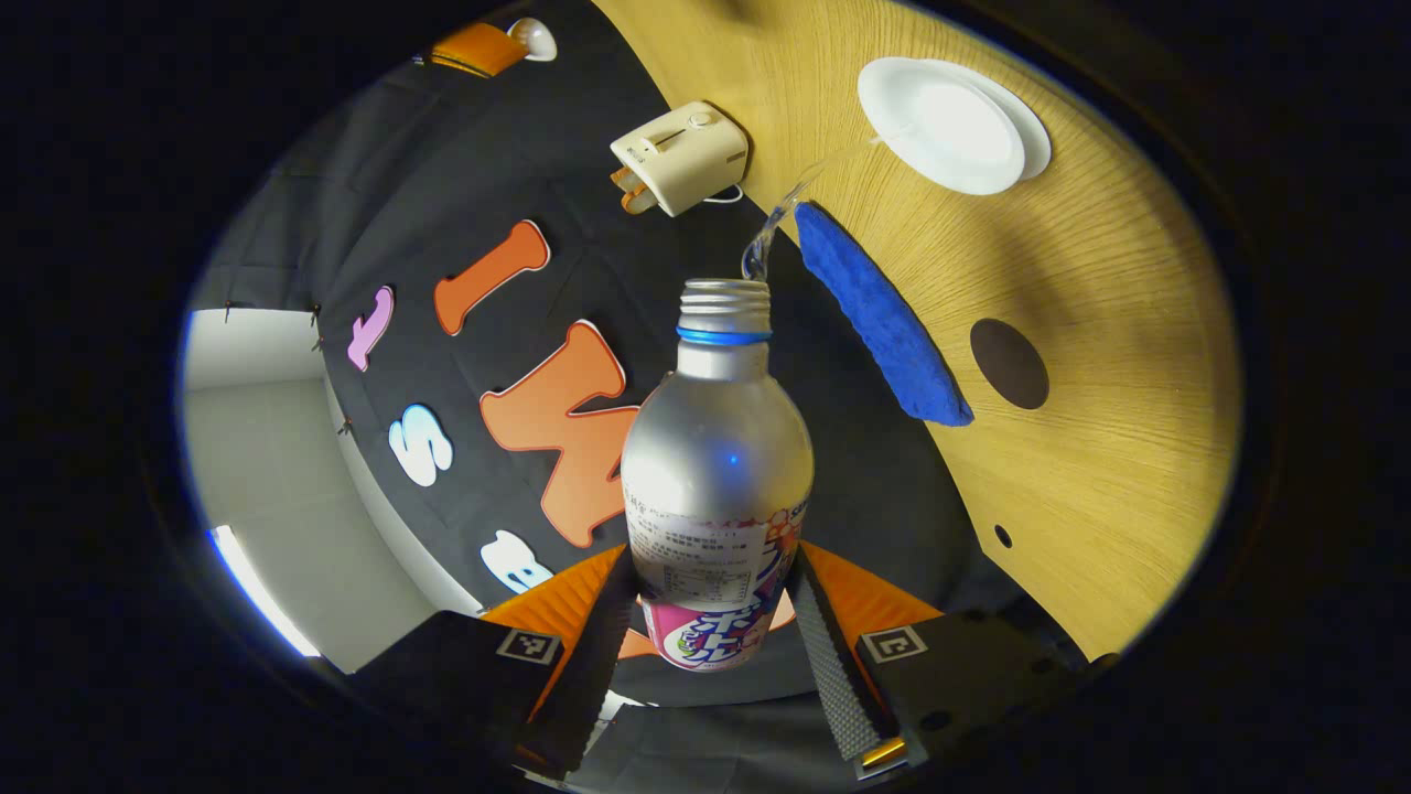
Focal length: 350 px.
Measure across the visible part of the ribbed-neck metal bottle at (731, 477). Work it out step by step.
Actual size ≈ 5.2 cm
Edges: (624, 451), (807, 496)
Apparent size = √((807 − 624)² + (496 − 451)²) = 188 px
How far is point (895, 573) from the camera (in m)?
0.465
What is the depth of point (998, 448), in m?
0.275
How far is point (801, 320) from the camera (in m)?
0.487
